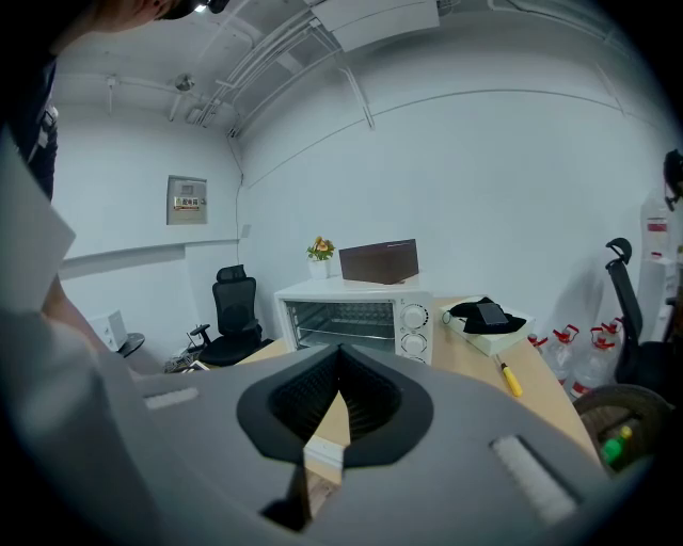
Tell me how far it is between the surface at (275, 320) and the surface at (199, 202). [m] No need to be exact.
approximately 1.7 m
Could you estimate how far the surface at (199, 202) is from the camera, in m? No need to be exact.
approximately 1.4 m
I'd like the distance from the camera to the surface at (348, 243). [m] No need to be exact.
approximately 1.2 m
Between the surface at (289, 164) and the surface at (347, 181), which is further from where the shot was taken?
the surface at (289, 164)
